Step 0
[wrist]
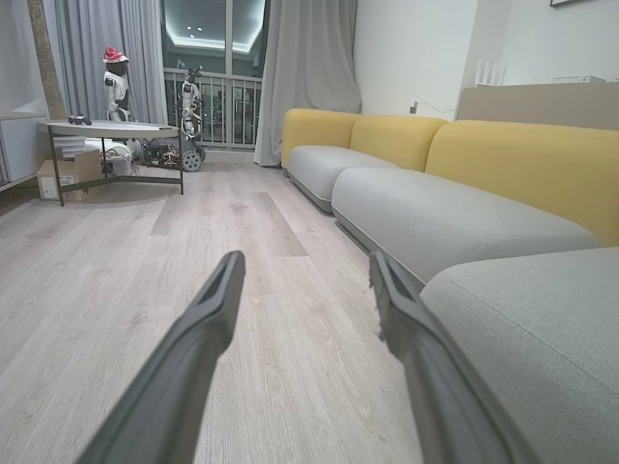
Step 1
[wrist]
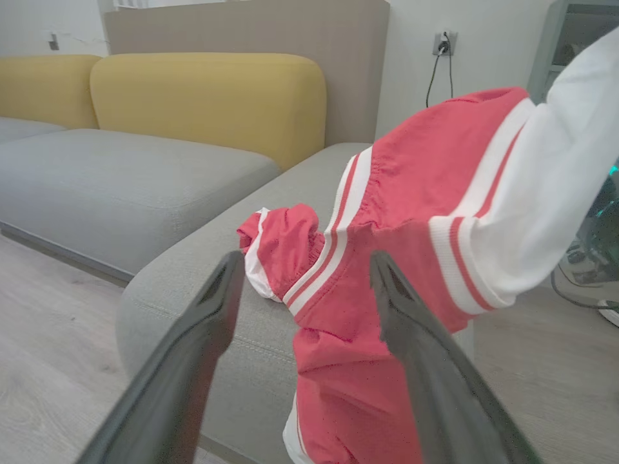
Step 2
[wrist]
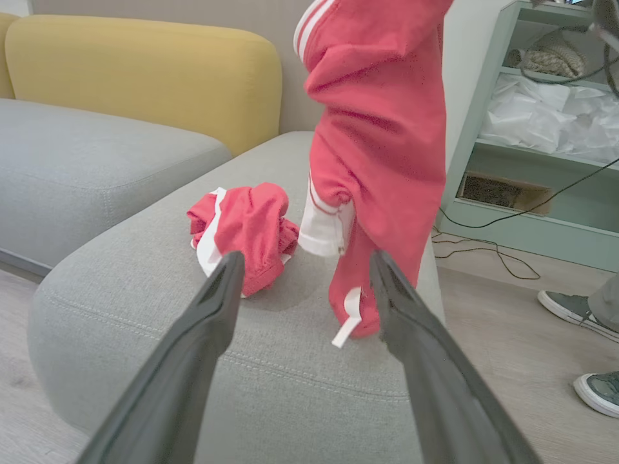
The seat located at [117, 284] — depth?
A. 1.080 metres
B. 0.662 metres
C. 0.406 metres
C. 0.406 metres
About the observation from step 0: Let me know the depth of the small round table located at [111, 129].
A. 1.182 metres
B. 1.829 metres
B. 1.829 metres
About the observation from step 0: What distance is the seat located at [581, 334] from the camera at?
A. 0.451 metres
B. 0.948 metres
A. 0.451 metres
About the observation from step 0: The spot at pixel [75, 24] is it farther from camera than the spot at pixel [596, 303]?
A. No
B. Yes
B. Yes
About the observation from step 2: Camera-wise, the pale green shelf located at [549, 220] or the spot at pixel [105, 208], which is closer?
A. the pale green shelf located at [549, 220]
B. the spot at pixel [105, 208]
B. the spot at pixel [105, 208]
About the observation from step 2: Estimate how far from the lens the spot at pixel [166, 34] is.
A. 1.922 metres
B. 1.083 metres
B. 1.083 metres
